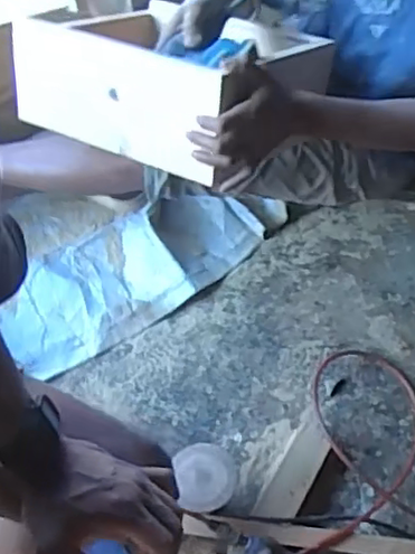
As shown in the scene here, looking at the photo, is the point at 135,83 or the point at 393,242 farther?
the point at 393,242

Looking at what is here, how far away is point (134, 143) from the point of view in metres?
0.956

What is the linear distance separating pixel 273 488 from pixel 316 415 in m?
0.139

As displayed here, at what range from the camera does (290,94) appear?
908 millimetres

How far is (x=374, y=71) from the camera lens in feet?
3.395

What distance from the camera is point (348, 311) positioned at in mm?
1235

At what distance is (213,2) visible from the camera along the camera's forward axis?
3.204 ft

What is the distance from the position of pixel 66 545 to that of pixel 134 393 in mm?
620

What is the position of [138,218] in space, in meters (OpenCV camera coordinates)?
(-0.126, -0.107, 1.312)

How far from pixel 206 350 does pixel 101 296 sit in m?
0.213

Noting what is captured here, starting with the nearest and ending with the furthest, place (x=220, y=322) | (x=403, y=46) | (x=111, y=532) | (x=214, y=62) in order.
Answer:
1. (x=111, y=532)
2. (x=214, y=62)
3. (x=403, y=46)
4. (x=220, y=322)

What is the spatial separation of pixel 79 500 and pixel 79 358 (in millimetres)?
659

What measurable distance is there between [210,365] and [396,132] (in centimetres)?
48.3

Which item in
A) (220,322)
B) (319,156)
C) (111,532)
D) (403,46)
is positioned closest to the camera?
(111,532)

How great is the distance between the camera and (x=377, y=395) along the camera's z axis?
1151 millimetres

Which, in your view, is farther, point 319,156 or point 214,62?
point 319,156

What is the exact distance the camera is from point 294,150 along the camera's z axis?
3.524 ft

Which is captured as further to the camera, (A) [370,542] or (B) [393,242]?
(B) [393,242]

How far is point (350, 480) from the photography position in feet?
3.524

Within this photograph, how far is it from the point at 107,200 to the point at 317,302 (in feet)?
1.422

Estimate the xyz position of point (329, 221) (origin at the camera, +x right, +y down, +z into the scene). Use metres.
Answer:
(0.229, -0.105, 1.325)

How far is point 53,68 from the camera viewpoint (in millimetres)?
953

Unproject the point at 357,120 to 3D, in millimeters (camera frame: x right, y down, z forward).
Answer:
(202, -211, 944)
